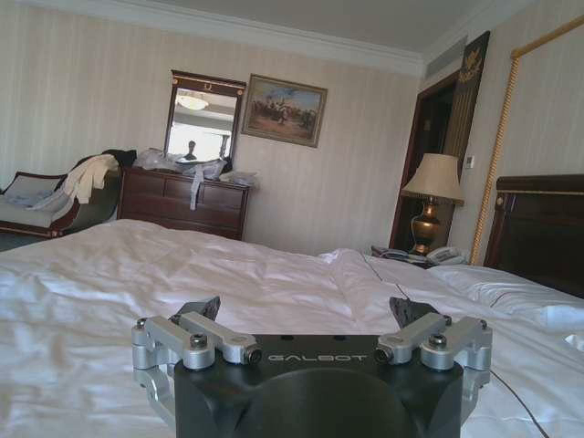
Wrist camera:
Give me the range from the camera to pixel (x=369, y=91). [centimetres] It's roughly 377.3 cm from the lens.
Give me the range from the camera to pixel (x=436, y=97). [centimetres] It's roughly 348.2 cm from the lens.
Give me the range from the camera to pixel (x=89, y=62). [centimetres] It's roughly 360.1 cm from the lens.
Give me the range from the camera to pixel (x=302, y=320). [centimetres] It's roughly 87.9 cm from the lens.
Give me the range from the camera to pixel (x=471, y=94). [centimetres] It's roughly 266.8 cm from the lens.
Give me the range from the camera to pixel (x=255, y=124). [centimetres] It's roughly 374.1 cm from the lens.
